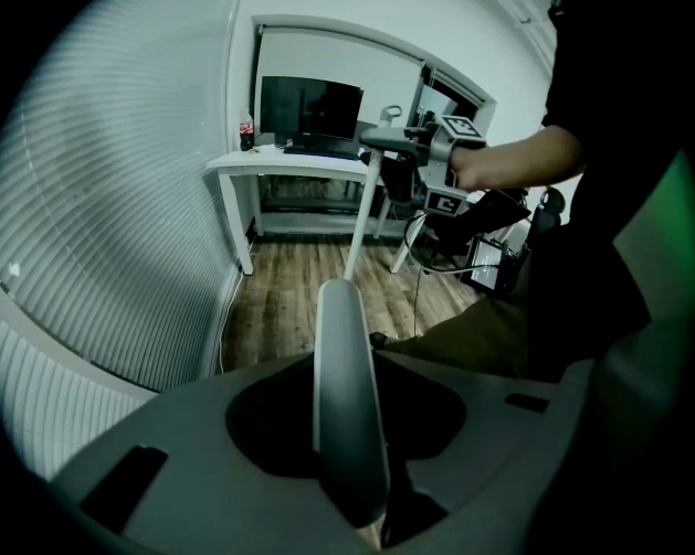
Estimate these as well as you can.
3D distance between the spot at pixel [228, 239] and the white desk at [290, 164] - 65.4 centimetres
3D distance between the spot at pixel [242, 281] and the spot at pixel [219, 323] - 33.7 centimetres
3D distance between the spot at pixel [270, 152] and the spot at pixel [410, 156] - 88.7 centimetres
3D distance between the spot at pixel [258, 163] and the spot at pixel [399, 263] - 114.2 centimetres
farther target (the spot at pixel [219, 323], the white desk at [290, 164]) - The spot at pixel [219, 323]
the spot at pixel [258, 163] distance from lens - 58.8 centimetres
